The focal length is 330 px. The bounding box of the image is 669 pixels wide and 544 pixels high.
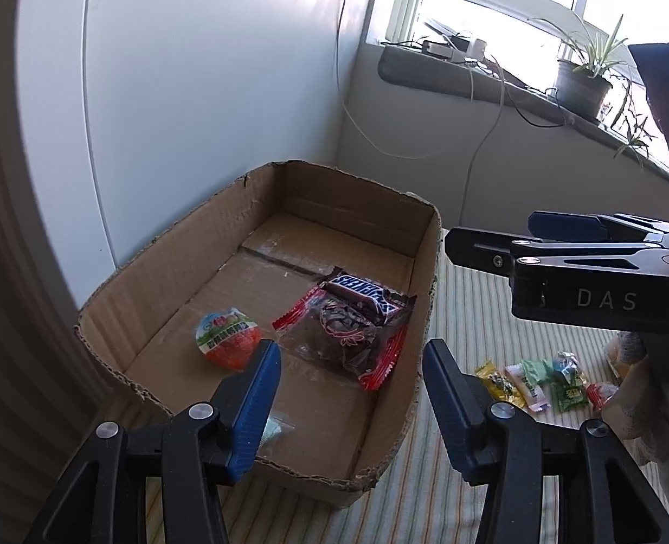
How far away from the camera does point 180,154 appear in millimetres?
200

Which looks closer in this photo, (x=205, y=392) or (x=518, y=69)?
(x=205, y=392)

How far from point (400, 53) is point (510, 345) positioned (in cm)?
57.6

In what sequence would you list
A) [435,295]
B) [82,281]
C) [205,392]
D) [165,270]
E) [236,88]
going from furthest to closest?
1. [435,295]
2. [236,88]
3. [165,270]
4. [205,392]
5. [82,281]

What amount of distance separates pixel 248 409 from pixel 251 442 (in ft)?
0.033

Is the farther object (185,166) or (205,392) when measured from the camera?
(185,166)

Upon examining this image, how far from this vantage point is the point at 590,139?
0.516m

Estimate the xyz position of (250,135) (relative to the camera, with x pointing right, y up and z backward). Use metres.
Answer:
(-0.082, 0.130, -0.295)

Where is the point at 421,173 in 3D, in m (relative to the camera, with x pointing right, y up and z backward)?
(0.185, 0.211, -0.676)

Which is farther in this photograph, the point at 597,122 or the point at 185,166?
the point at 597,122

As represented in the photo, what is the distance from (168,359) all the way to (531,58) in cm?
153.6

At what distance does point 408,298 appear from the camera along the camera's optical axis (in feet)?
0.772

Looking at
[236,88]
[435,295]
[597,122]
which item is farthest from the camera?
[597,122]

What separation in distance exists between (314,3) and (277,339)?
365 mm

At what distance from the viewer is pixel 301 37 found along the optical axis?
1.001ft

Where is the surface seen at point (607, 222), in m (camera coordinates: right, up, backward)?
(0.156, 0.027, -0.142)

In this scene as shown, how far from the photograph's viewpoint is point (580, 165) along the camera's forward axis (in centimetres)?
55.2

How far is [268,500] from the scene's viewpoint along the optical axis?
14.2cm

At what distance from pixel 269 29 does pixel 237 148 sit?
0.381 ft

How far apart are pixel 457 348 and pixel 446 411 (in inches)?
6.85

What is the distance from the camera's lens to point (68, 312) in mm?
132

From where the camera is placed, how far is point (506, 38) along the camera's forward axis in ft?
3.215

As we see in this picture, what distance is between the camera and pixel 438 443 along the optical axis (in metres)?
0.180
